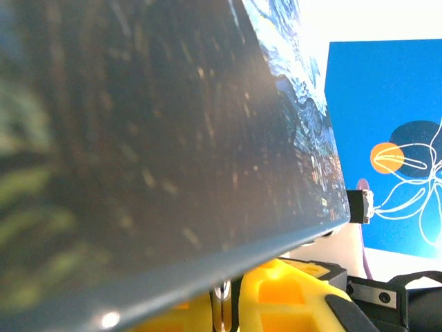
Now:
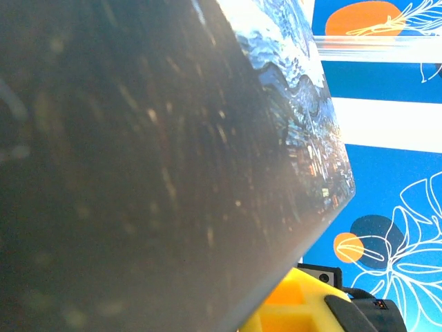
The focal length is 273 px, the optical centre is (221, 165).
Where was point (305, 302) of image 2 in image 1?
on the gripper
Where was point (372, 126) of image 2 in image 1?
[425, 13]
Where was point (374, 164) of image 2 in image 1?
[424, 61]
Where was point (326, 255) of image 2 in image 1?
[362, 168]
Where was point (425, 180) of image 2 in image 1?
out of view
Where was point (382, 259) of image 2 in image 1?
[424, 167]
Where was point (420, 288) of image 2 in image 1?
out of view
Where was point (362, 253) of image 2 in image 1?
[403, 163]
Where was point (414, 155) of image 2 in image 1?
out of view
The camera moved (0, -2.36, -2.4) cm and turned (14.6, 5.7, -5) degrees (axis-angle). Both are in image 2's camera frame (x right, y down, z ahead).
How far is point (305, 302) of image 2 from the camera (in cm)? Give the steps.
In image 1: it moves with the camera, so can't triangulate
Estimated depth ≈ 6.0 cm
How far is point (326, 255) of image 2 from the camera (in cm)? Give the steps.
In image 1: (362, 168)
Lens distortion: small
With the camera's turn undone = (362, 168) rotated by (-14.6, -5.7, 5) degrees = (330, 249)
Shift in y = 249 - 255 = -6 px, too small to triangulate
Estimated depth ≈ 58.3 cm
